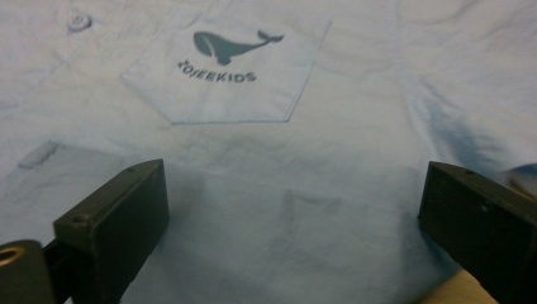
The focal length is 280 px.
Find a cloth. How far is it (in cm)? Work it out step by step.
Position in the image: (221, 72)
Edges: (137, 61), (313, 61)
Apparent size = 313 - 137 = 176 px
Real size ≈ 8.8 cm
Distance = focal length × real size / apparent size = 280 × 8.8 / 176 = 14.0 cm
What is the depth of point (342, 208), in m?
0.10
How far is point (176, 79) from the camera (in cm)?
13.2
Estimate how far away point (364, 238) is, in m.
0.10
